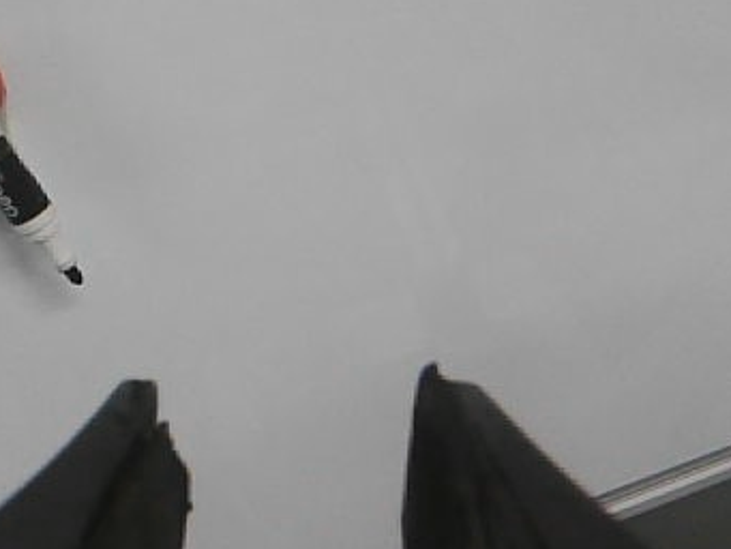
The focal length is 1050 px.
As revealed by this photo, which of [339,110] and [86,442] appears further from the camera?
[339,110]

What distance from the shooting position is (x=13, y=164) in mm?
322

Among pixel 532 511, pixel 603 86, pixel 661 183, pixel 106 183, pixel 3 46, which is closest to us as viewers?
pixel 532 511

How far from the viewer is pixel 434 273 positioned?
1.367 feet

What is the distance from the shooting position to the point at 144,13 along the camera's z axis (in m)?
0.34

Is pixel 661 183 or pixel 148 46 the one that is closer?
pixel 148 46

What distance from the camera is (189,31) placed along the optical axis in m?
0.35

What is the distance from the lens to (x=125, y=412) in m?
0.11

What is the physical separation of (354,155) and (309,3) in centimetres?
5.9

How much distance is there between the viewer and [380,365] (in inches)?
16.75

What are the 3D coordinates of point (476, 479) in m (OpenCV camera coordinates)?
(0.010, 0.019, 0.100)

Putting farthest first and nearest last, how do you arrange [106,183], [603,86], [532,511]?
[603,86]
[106,183]
[532,511]

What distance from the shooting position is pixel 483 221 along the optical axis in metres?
0.41

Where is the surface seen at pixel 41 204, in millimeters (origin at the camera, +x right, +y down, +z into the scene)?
(-104, -22, 331)

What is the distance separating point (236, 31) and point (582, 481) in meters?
0.26

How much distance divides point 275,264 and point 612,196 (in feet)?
0.46

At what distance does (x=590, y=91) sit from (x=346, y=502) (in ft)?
0.64

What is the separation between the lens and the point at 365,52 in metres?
0.37

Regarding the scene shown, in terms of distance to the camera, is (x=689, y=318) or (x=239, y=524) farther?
(x=689, y=318)

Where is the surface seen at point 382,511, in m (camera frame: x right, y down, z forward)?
(0.007, 0.100, 0.454)

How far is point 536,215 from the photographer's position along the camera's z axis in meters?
0.42

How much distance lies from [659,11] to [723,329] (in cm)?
14.9

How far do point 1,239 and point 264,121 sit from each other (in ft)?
0.33
